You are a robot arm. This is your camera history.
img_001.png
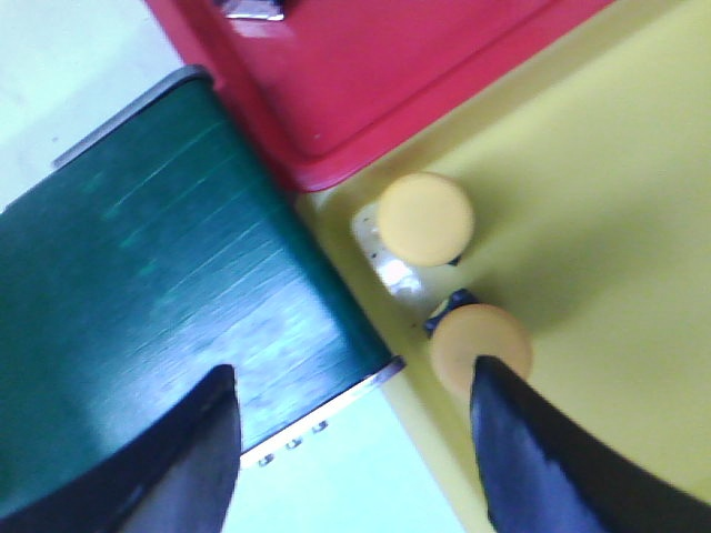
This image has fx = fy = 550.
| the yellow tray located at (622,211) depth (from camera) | 27.8 centimeters |
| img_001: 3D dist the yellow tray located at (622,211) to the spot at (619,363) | 7.6 centimeters |
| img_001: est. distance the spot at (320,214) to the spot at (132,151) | 9.0 centimeters |
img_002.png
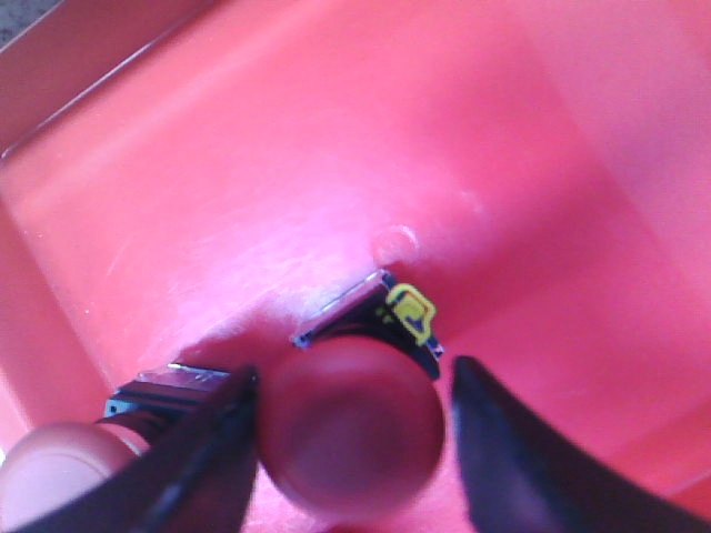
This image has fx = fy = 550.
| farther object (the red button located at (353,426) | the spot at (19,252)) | the spot at (19,252) |
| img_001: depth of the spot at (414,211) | 21.6 centimeters |
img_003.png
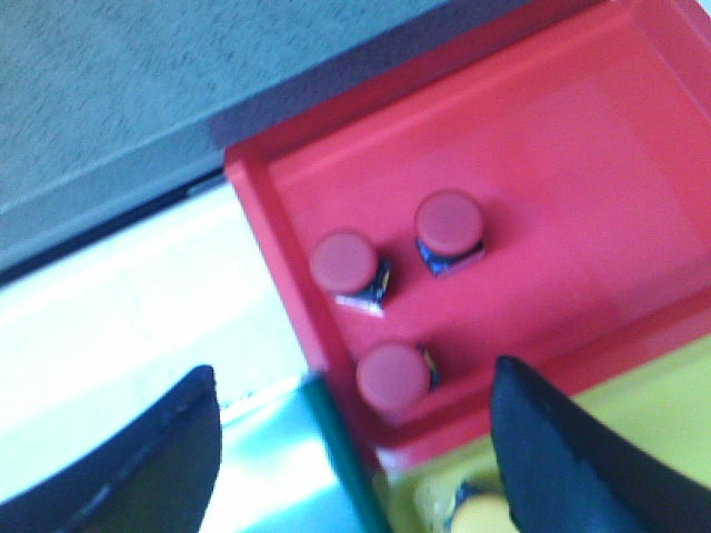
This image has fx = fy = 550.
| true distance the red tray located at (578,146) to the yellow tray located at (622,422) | 18.0 centimeters |
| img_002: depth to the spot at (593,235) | 17.0 centimeters |
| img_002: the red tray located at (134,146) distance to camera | 19.2 centimeters |
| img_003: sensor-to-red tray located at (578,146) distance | 37.5 centimeters |
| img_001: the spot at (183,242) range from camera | 23.7 centimeters |
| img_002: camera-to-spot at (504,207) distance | 17.4 centimeters |
